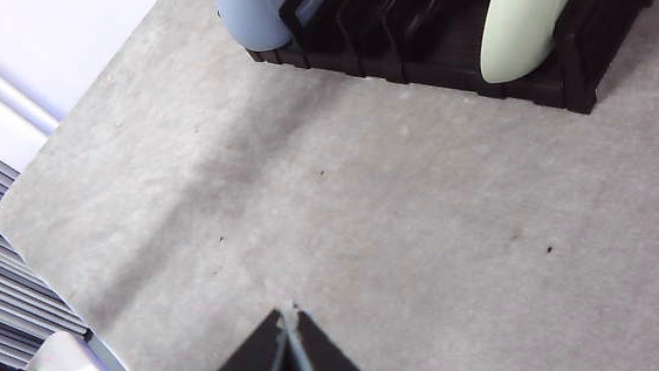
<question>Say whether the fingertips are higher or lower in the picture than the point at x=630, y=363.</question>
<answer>higher</answer>
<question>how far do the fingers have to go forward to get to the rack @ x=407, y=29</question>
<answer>394mm</answer>
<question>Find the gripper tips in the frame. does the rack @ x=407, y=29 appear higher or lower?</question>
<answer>higher</answer>
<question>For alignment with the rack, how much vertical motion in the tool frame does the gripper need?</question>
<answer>58mm up</answer>
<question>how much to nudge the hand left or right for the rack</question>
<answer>105mm right</answer>
